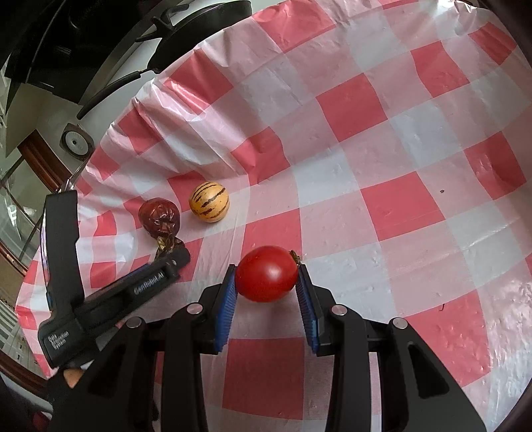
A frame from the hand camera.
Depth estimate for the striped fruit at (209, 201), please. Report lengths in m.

About 0.205 m.

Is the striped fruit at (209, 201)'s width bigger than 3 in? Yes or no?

No.

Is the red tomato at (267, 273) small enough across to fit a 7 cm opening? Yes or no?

Yes.

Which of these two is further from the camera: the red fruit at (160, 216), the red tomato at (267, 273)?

The red fruit.

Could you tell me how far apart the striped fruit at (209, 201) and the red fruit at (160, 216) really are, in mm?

About 82 mm.

